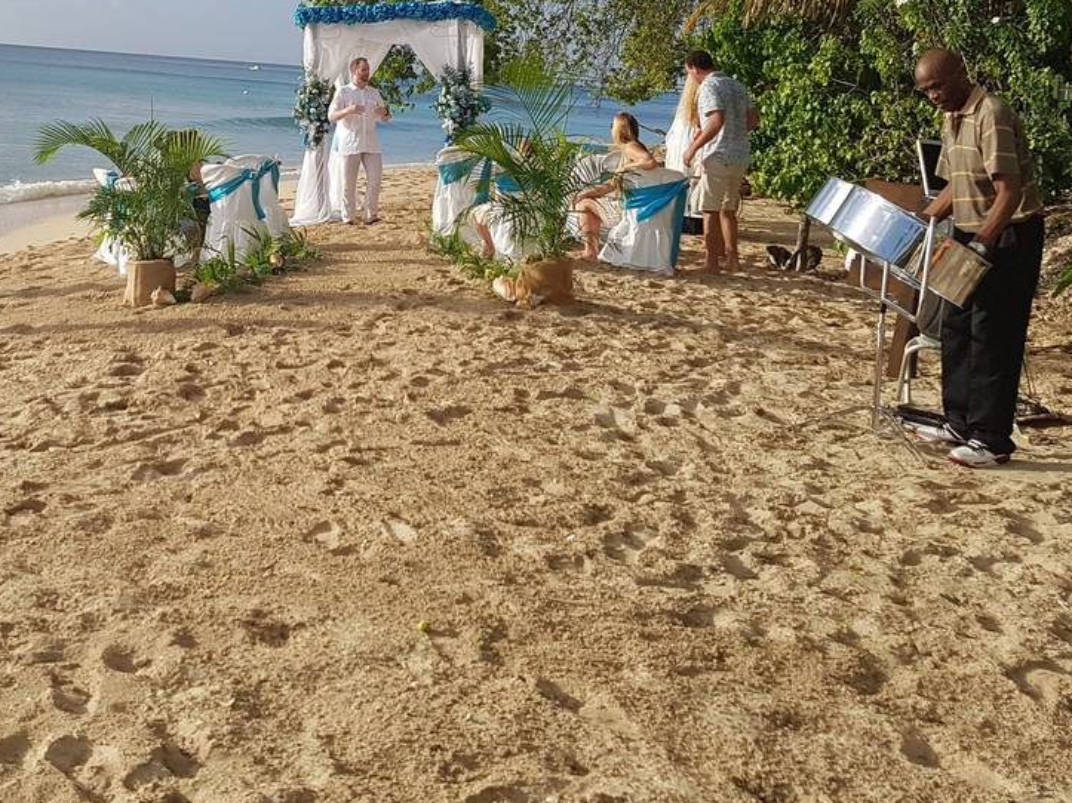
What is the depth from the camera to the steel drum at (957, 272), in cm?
419.1
